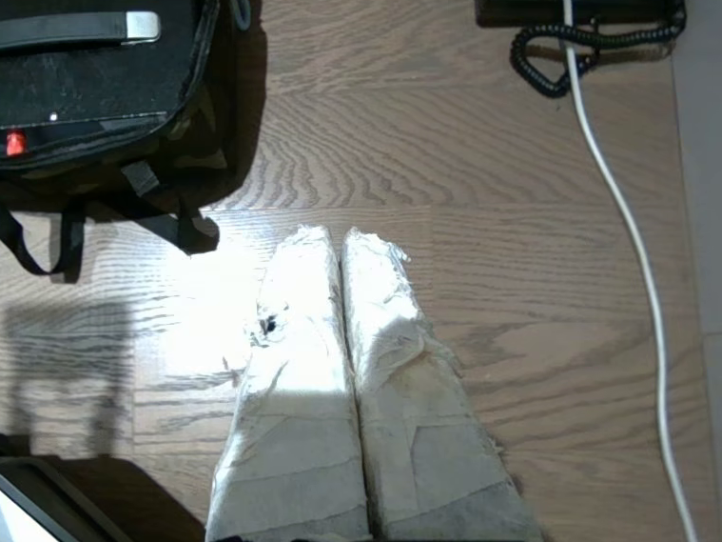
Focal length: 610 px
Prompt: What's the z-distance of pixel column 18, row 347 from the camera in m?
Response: 0.631 metres

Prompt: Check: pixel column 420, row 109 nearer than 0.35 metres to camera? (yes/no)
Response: No

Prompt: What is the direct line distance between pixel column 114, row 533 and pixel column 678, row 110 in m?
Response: 0.714 metres

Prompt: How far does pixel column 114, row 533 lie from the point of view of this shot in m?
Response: 0.438 metres

